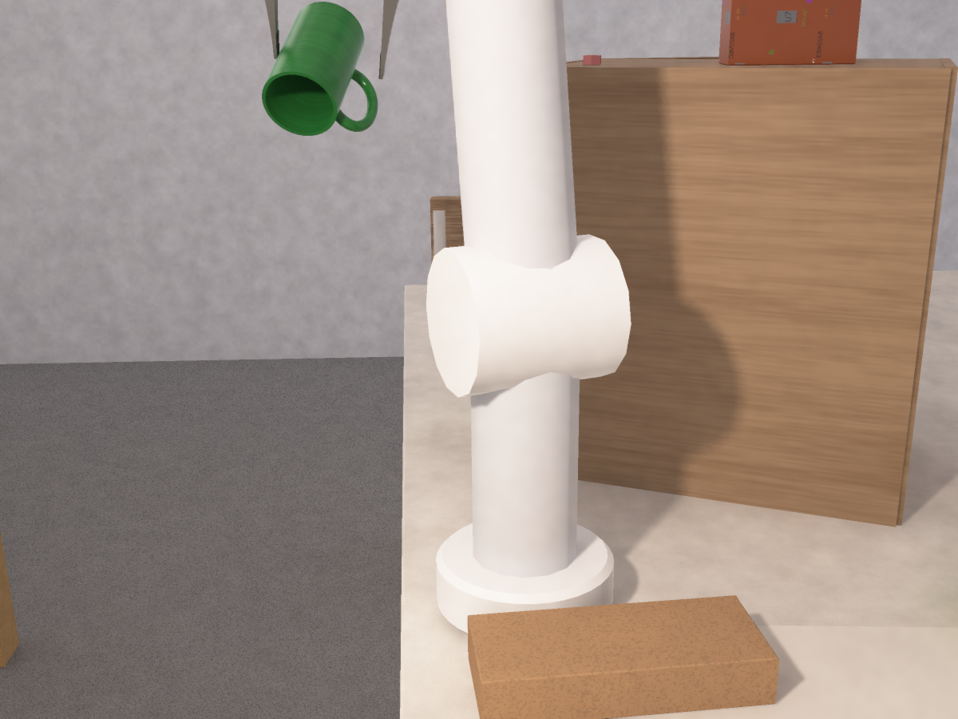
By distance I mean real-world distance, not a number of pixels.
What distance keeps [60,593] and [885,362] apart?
2.137 metres

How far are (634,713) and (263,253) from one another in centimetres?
353.9

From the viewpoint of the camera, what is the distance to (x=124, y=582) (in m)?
2.428

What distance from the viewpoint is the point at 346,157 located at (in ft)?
12.547

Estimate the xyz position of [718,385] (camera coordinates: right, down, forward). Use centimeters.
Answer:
(17.7, 1.9, 77.2)

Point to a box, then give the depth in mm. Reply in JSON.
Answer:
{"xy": [620, 660], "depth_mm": 549}

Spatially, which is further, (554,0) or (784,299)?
(784,299)

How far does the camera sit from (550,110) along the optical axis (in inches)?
22.15

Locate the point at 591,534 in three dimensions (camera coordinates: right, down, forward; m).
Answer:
(0.072, 0.112, 0.671)

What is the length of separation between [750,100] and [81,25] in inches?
137.54

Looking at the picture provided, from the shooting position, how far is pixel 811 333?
73.6 centimetres

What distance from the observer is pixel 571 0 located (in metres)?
3.678

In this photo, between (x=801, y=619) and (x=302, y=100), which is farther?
(x=302, y=100)

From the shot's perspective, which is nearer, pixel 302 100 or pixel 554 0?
pixel 554 0

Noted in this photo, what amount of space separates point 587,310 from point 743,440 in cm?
26.1

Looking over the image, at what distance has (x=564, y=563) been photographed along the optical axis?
0.627 metres

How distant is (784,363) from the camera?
0.749 meters

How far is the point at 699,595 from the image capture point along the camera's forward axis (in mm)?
667
